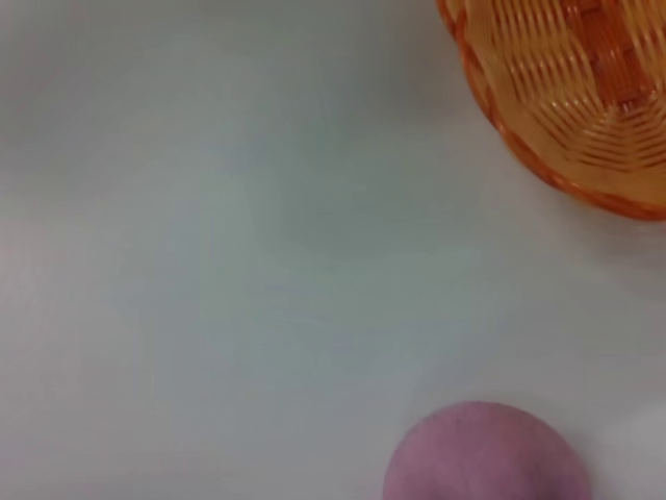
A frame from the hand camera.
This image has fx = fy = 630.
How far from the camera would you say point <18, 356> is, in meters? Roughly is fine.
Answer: 0.25
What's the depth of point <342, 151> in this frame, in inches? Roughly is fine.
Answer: 10
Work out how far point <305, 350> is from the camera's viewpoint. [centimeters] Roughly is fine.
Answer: 23
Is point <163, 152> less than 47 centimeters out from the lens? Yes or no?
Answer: Yes.
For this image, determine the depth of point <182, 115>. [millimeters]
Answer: 263
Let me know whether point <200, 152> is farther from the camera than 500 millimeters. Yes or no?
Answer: No.
